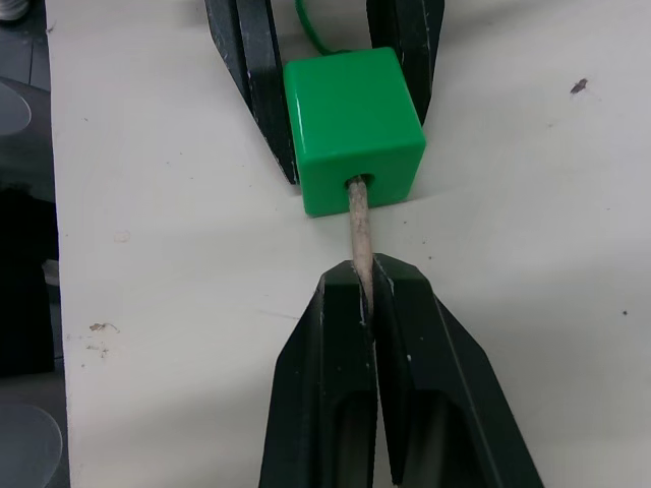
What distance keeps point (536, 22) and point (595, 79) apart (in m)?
0.028

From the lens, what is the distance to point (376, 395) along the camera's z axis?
0.200 feet

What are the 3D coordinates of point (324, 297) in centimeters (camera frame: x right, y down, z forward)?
(0.0, 1.1, 7.4)

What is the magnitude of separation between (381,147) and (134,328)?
7.6 cm

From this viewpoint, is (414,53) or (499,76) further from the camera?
(499,76)

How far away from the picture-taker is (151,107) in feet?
0.414

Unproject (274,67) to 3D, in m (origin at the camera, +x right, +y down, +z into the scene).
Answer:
(-0.013, -0.043, 0.100)

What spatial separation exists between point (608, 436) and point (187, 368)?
0.099m

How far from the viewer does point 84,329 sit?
0.333 ft

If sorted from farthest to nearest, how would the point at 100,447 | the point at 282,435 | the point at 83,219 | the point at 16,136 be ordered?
the point at 16,136
the point at 83,219
the point at 100,447
the point at 282,435

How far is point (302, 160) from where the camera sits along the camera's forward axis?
0.289ft

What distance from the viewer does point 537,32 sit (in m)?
0.132

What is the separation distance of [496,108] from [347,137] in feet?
0.196

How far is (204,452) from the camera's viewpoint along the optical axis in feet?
0.296

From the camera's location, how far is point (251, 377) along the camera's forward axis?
0.314 feet

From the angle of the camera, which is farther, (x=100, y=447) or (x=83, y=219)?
(x=83, y=219)

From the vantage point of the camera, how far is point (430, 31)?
10.3 centimetres

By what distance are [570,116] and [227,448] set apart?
0.132 metres

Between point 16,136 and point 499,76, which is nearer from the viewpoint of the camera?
point 499,76

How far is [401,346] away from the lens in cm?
6.7

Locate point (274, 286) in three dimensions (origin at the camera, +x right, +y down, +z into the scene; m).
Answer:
(-0.013, 0.012, 0.104)

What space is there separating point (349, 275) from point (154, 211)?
6.2cm

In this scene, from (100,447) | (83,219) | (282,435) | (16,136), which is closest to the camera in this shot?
(282,435)
